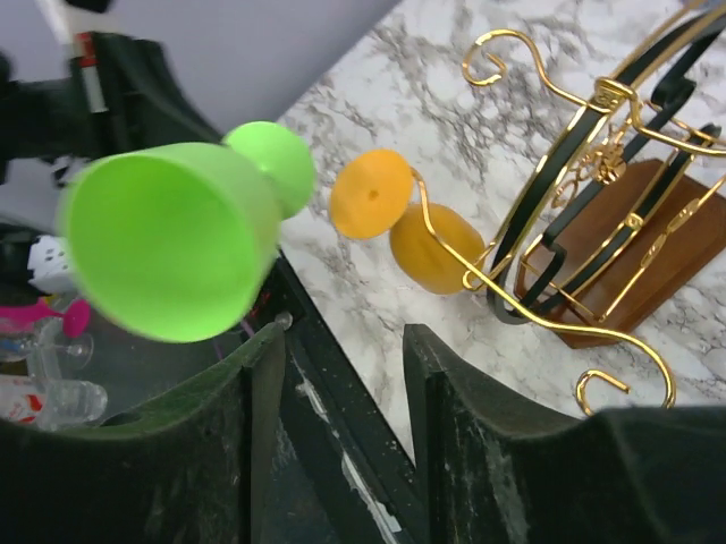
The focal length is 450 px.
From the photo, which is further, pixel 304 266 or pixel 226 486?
pixel 304 266

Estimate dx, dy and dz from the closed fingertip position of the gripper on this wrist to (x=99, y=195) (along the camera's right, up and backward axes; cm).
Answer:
(-10.2, 5.0, -3.2)

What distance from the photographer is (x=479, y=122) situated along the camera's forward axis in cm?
61.0

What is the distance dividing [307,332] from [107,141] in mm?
377

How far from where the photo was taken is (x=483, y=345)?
1.706 ft

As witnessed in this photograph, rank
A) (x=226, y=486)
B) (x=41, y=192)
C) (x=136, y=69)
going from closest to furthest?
1. (x=226, y=486)
2. (x=136, y=69)
3. (x=41, y=192)

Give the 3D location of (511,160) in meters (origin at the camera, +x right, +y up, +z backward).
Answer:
(0.188, 0.146, -0.572)

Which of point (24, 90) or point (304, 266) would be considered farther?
point (304, 266)

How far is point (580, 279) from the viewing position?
0.46 metres

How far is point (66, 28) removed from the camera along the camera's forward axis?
0.28 m

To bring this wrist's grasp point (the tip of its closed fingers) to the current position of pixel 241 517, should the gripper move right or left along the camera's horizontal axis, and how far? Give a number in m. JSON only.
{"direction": "left", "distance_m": 0.019}

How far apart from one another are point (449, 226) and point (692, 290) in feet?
0.86

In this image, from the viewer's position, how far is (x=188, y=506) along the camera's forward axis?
0.07 m

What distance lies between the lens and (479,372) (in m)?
0.10

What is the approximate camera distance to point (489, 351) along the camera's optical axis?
0.52 m

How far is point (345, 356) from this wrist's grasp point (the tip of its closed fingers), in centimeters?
45.5

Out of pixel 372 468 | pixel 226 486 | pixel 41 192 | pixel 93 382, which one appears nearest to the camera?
pixel 226 486

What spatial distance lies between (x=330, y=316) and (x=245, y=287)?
427mm

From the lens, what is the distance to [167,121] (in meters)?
0.31

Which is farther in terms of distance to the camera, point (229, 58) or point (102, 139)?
point (229, 58)

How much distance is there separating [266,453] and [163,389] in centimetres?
68.4

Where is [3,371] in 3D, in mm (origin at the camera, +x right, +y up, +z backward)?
(-612, -164, -747)

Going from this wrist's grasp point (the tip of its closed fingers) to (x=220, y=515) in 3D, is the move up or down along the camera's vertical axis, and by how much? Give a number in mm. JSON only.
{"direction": "down", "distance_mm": 25}

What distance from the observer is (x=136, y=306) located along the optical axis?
20.0 centimetres

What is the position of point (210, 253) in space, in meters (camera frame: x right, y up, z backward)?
(-0.077, 0.010, -0.223)

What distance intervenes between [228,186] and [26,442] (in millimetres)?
149

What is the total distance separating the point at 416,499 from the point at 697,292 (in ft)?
1.20
